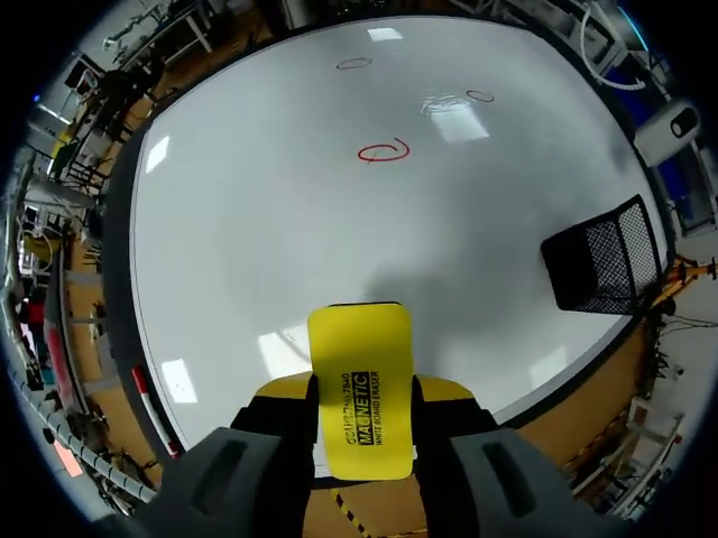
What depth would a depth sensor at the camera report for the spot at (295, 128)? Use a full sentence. The scene depth at the spot at (295, 128) is 20.2cm.
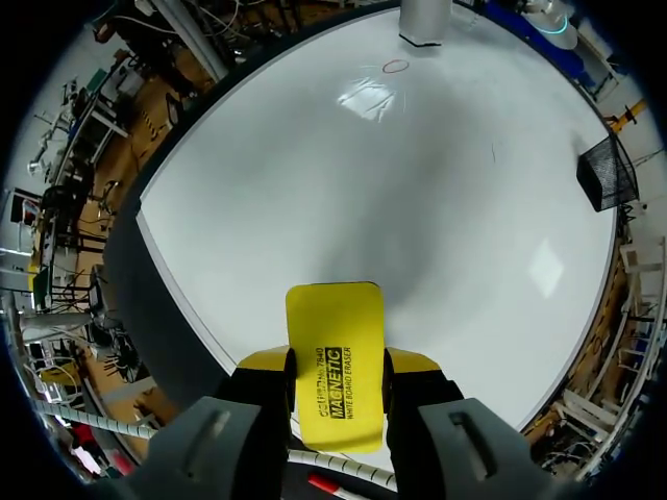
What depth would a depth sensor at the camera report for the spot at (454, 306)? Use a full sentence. The scene depth at the spot at (454, 306) is 16.1cm.
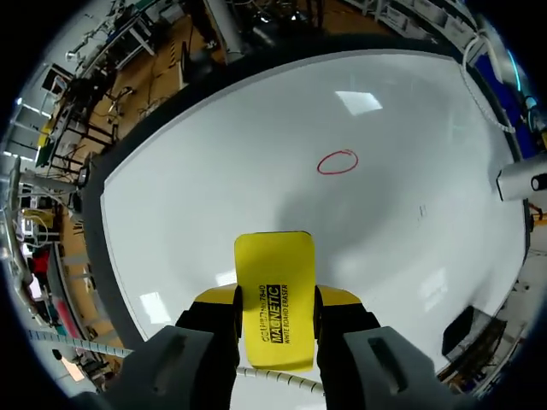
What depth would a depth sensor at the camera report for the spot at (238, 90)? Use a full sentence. The scene depth at the spot at (238, 90) is 19.2cm.
